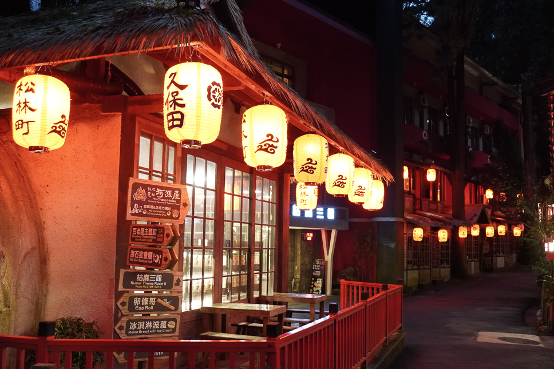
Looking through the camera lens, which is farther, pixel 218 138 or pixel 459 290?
pixel 459 290

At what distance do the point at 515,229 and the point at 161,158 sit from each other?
3325cm

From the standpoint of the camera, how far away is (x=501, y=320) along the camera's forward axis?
594 inches

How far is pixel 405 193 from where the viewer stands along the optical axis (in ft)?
89.5

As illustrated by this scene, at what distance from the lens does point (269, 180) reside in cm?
1101

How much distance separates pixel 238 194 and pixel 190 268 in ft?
6.71

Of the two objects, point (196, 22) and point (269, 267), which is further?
point (269, 267)

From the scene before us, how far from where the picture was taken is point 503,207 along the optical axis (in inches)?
1504

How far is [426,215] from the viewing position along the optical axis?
2842 cm

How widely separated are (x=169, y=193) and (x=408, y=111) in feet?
78.4

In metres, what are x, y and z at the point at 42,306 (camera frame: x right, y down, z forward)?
(-2.81, 1.46, 6.37)

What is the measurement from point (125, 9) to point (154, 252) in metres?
2.83

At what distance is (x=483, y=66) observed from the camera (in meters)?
39.5

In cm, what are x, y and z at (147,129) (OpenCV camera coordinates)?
(-169, -72, 696)

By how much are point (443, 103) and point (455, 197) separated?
5950 mm

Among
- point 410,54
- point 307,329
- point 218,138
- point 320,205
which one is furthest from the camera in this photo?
point 410,54

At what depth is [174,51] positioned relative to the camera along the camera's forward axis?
6.17 meters

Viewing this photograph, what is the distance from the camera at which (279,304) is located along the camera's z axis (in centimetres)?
1091

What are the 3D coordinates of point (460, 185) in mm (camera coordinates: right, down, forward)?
(10528, 64, 29659)

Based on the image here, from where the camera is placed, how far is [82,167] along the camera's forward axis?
21.6ft

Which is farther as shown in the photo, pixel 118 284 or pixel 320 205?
pixel 320 205

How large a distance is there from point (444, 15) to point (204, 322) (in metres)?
23.4

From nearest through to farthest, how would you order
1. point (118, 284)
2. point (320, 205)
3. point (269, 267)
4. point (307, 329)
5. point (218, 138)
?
point (307, 329) → point (118, 284) → point (218, 138) → point (269, 267) → point (320, 205)
